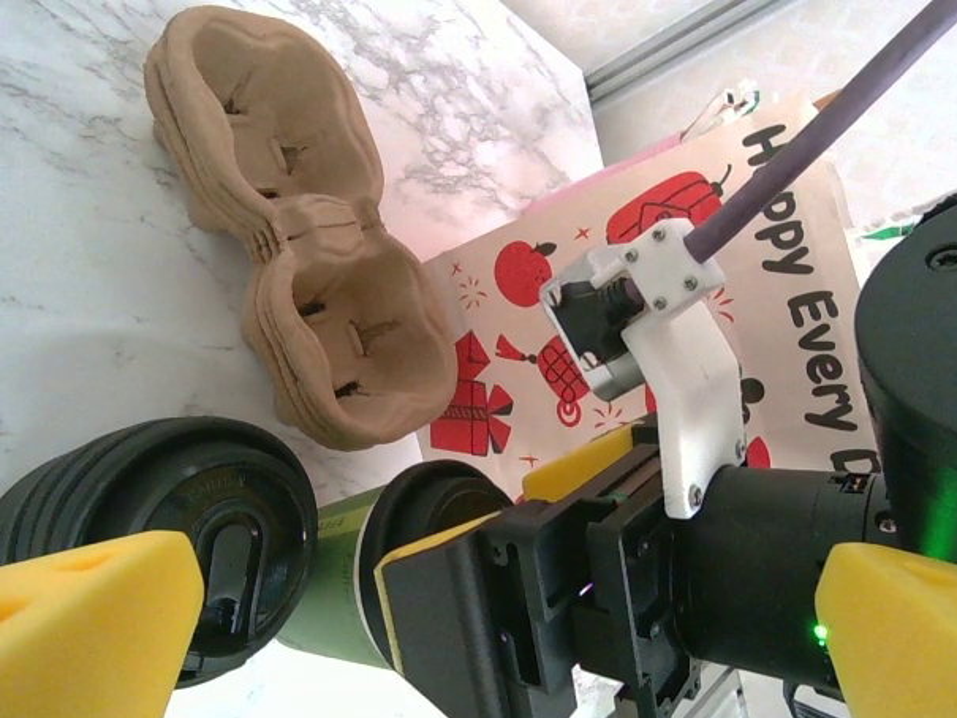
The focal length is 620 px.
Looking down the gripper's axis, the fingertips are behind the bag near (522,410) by twenty-three centimetres.
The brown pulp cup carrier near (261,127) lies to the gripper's left.
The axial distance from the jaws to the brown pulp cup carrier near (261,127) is twenty-eight centimetres.
